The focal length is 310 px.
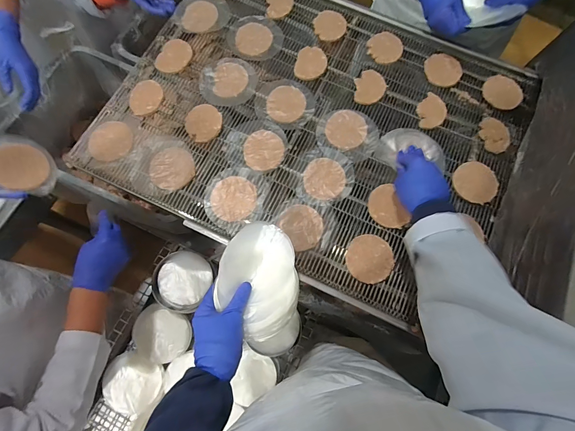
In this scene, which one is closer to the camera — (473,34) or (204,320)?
(204,320)

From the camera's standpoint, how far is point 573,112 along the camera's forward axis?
48.6cm

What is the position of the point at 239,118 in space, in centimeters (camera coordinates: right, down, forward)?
(-9.7, -19.7, 62.8)

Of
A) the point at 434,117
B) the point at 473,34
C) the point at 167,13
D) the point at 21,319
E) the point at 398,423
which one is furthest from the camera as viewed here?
the point at 473,34

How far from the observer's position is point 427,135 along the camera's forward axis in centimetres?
62.9

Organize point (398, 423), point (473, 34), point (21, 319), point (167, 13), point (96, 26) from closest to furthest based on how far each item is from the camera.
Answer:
1. point (398, 423)
2. point (21, 319)
3. point (167, 13)
4. point (473, 34)
5. point (96, 26)

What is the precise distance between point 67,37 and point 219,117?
4.252 feet

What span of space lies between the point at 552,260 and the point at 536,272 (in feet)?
0.09

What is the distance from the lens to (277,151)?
0.61 meters

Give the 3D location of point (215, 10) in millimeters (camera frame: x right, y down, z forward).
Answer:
(-163, -464, 697)

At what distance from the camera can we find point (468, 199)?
59.4cm

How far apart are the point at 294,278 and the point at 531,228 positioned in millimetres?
362

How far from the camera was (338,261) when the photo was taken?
1.827 feet

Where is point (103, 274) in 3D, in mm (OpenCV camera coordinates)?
(-344, 110, 576)

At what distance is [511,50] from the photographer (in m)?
2.10

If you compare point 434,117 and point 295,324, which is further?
point 295,324

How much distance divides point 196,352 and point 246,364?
407 mm

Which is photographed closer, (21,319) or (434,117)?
(21,319)

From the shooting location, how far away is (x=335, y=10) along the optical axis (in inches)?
28.50

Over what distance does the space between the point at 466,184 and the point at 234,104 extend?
1.607 ft

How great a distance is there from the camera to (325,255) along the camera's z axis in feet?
1.83

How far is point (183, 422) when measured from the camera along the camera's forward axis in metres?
0.35

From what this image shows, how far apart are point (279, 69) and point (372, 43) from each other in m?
0.23
